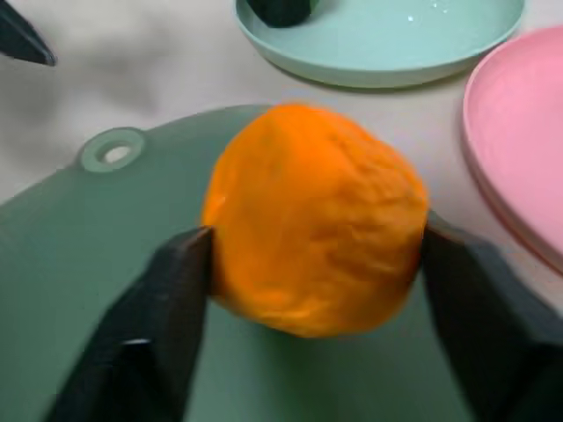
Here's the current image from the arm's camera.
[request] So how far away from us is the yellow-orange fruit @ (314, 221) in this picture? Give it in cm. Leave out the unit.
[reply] 7.5
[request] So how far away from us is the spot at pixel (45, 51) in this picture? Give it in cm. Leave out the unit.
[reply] 15.8
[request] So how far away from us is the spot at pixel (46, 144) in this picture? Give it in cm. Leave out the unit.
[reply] 19.7
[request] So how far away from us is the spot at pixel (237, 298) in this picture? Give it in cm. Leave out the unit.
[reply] 8.7
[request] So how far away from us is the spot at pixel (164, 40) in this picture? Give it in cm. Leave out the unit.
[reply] 25.5
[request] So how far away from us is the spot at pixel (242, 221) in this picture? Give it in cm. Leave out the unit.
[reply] 8.7
